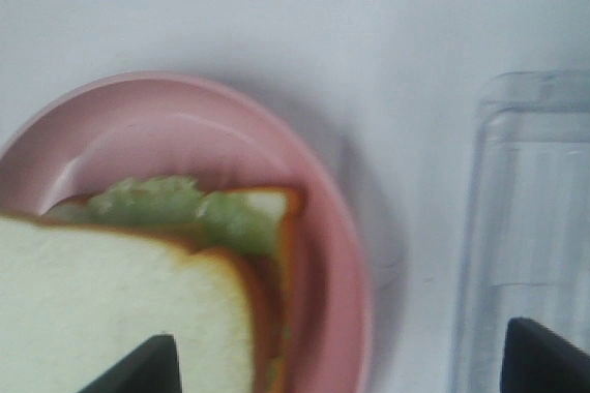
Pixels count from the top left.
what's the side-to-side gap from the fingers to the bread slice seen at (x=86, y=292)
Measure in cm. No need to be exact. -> left by 9 centimetres
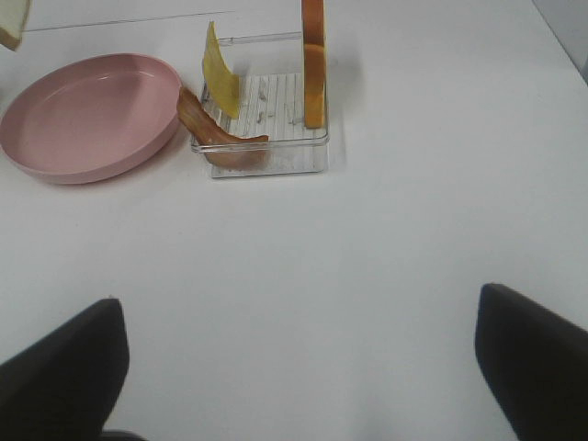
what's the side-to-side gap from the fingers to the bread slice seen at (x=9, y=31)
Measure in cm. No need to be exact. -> left by 24 centimetres
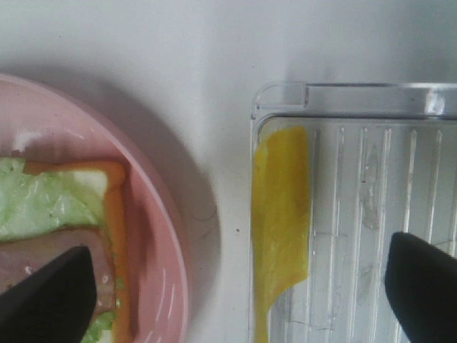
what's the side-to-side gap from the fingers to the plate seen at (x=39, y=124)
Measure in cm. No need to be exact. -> left by 10 centimetres
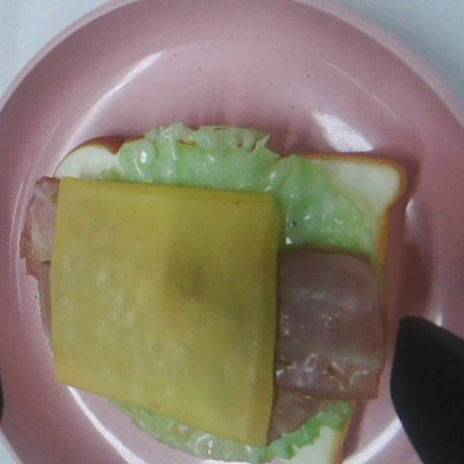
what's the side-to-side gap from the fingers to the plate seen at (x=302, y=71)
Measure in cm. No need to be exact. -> right by 4 centimetres
